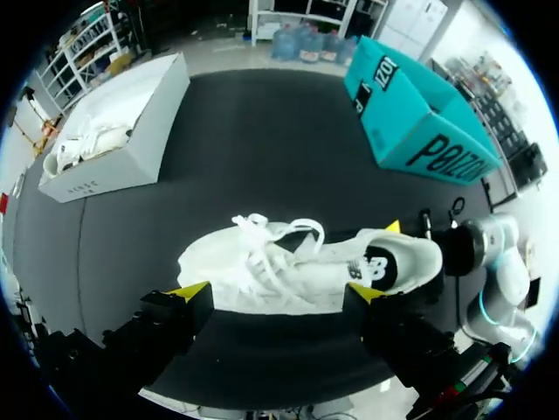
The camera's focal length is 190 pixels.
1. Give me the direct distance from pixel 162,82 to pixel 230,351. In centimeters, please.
44.0
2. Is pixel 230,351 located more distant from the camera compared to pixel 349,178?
No
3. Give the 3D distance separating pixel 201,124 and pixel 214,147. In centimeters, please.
6.8
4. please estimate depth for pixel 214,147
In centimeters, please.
27.8
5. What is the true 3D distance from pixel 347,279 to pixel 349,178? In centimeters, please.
18.4
